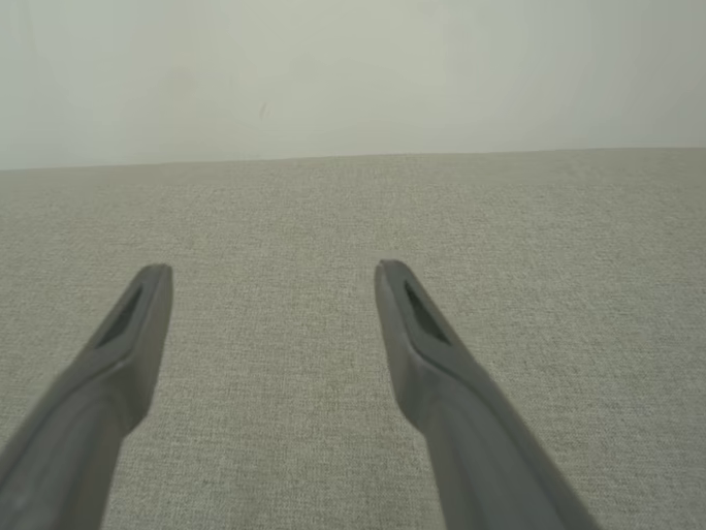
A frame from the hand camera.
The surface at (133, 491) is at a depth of 0.196 m.
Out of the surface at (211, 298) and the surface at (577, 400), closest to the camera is the surface at (577, 400).
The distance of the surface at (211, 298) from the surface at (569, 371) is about 0.188 m.
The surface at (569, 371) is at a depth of 0.245 m.
